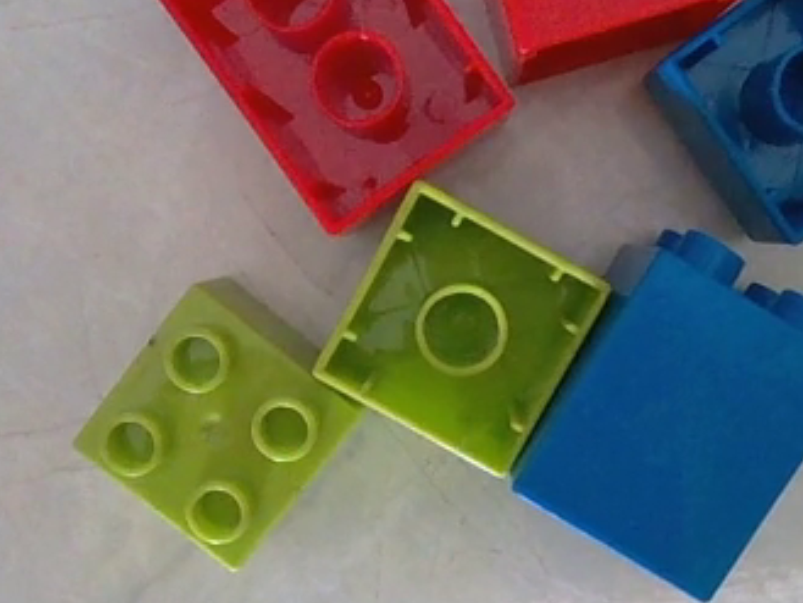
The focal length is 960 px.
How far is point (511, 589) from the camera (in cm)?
16.4
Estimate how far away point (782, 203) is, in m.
0.147
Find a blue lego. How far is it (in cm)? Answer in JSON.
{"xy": [694, 404], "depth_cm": 12.7}
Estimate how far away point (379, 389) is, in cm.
13.9
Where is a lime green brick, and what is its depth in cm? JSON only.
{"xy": [467, 321], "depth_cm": 14.0}
